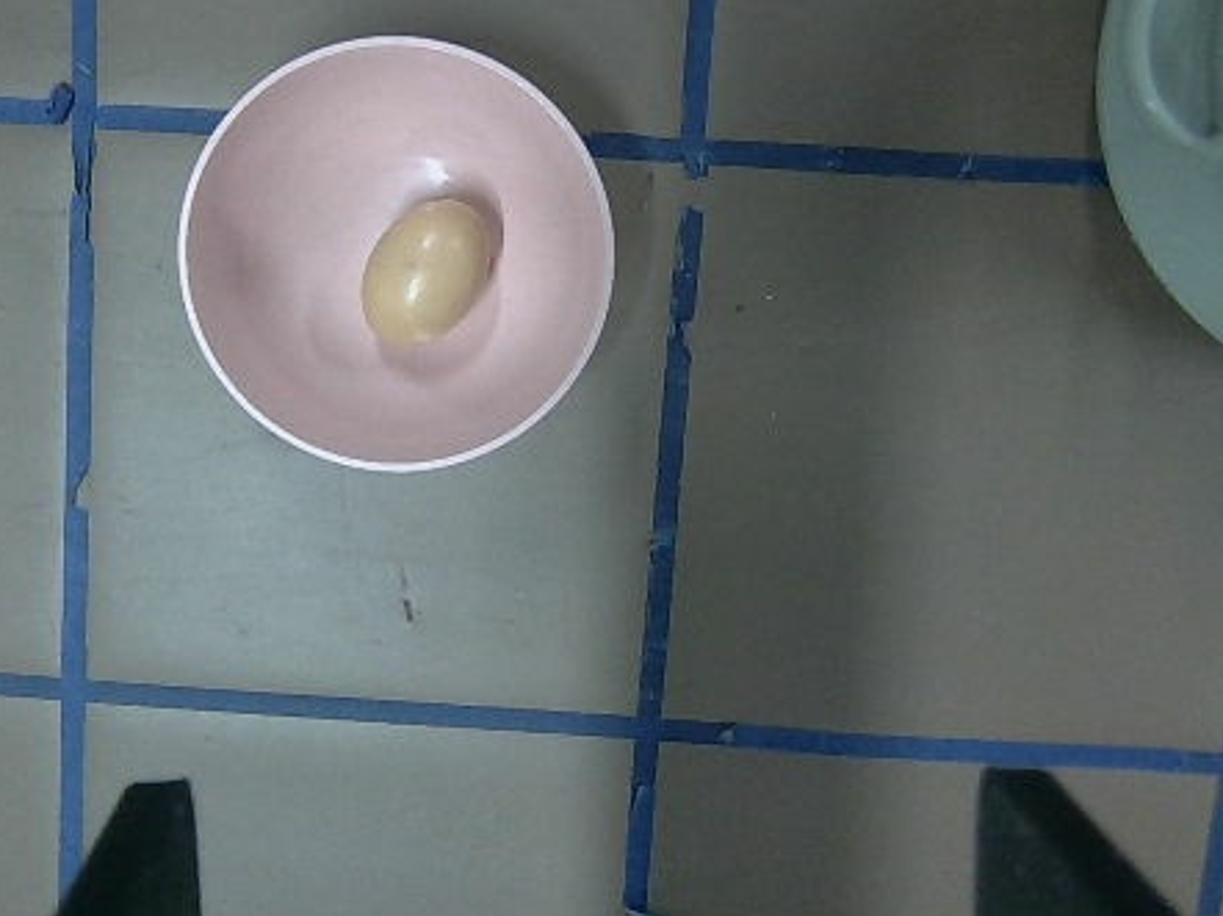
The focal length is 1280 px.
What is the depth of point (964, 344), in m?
0.501
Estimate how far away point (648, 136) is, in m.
0.494
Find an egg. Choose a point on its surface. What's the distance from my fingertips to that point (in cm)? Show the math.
Where the fingertips would meet: pixel (577, 811), depth ~ 16.0 cm
Egg: pixel (424, 278), depth ~ 46.3 cm
Forward = object depth - fingertip depth = 46.3 - 16.0 = 30.3 cm
Right of the fingertips ~ -3.2 cm
Down from the fingertips ~ -8.4 cm
Total distance = sqrt(forward**2 + right**2 + down**2) = sqrt(30.3**2 + (-3.2)**2 + (-8.4)**2) = 31.6 cm
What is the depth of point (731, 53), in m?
0.489
